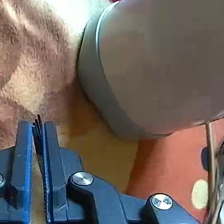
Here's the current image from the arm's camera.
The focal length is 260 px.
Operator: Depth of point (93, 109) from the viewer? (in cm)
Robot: 17.2 cm from the camera.
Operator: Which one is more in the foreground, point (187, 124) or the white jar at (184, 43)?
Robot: Going with the white jar at (184, 43).
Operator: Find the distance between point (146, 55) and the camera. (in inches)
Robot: 5.3 in.
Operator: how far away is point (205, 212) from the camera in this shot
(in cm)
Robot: Close to 25.9 cm.
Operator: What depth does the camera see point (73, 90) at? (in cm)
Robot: 16.5 cm from the camera.
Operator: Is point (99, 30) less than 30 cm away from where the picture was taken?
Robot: yes
